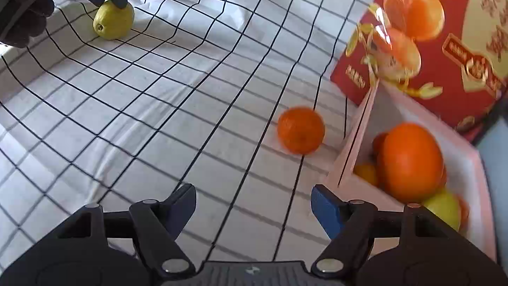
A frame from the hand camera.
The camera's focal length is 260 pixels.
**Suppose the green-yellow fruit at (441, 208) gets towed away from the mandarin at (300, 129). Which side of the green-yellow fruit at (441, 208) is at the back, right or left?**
left

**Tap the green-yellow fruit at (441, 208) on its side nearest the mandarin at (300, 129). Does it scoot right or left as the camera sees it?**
right

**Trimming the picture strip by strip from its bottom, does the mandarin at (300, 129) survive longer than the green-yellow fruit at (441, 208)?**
yes

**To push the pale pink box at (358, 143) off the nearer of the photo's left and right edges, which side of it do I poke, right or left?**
left

